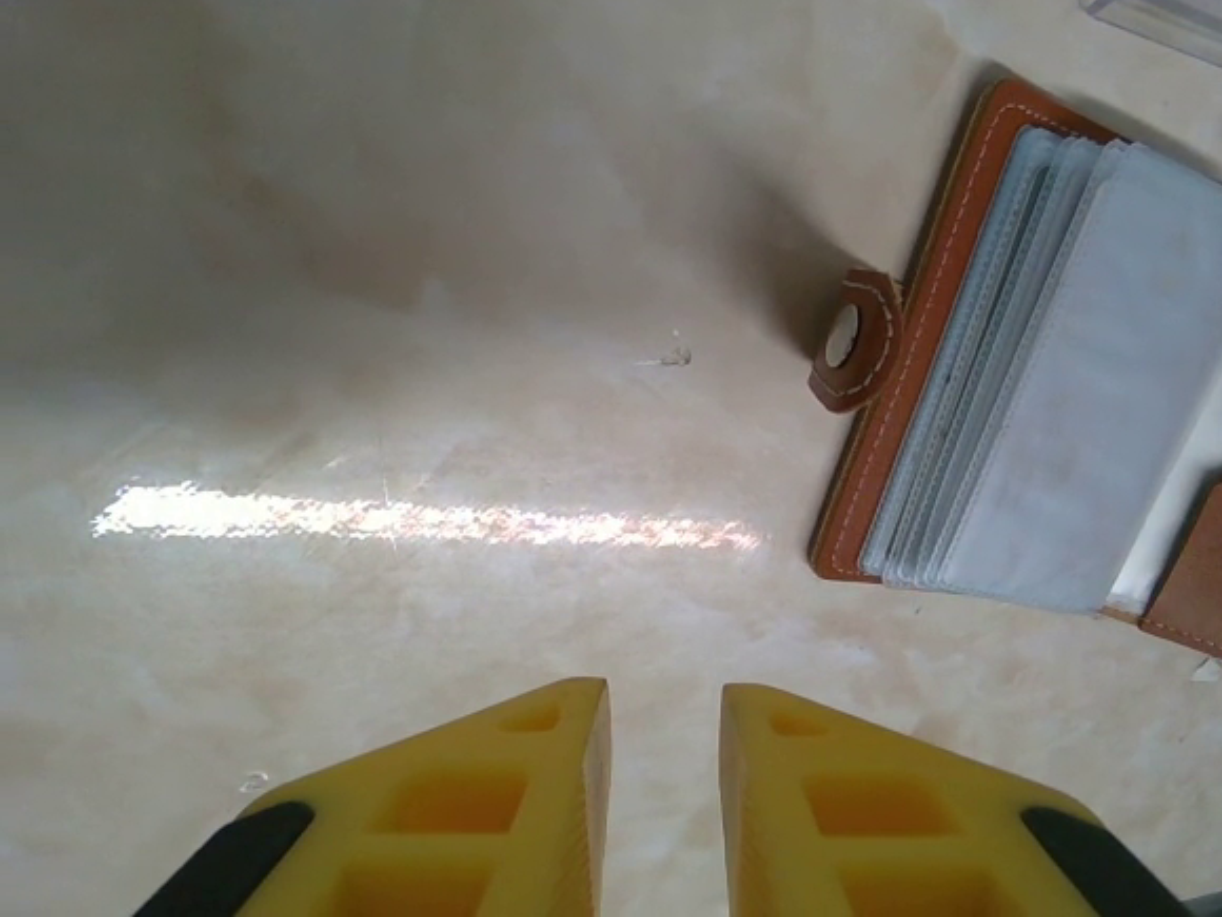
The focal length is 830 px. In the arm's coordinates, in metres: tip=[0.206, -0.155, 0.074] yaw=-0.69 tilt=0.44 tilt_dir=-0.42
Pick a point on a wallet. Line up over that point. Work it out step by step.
Wallet: at (1050, 454)
Spot straight below the gripper: (522, 500)
Error right in the picture ≈ 0.111 m
Error up in the picture ≈ -0.002 m
Picture right, in the arm's axes = (cos(yaw), sin(yaw)) = (cos(-0.69), sin(-0.69)) = (0.771, -0.637)
Picture up, in the arm's axes = (-sin(yaw), cos(yaw)) = (0.637, 0.771)
Move = error right × picture right + error up × picture up = 0.111 × (0.771, -0.637) + (-0.002) × (0.637, 0.771) = (0.084, -0.072) m
Target = tip + move = (0.206, -0.155) + (0.084, -0.072) = (0.290, -0.227) m
Distance to move = √(0.084² + (-0.072)²) = 0.111 m
Already lined up (within 0.02 m)? 0.111 ≥ 0.02, so no
